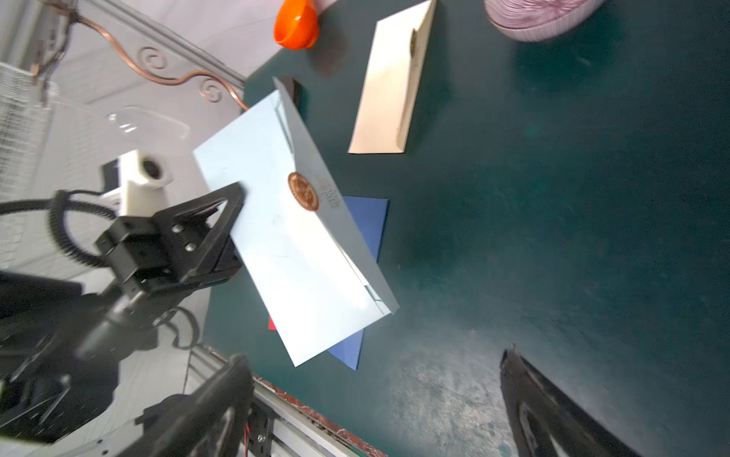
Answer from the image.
Taking depth into account, the wax seal at x=303, y=196 and the spot at x=547, y=266 are 8.7 in apart.
Looking at the wax seal at x=303, y=196 and the spot at x=547, y=266, the one further back is the spot at x=547, y=266.
The range from the camera to the spot at x=279, y=221 is 8.6 in.
The nearer to the camera, of the spot at x=210, y=395 and the spot at x=596, y=21, is the spot at x=210, y=395.
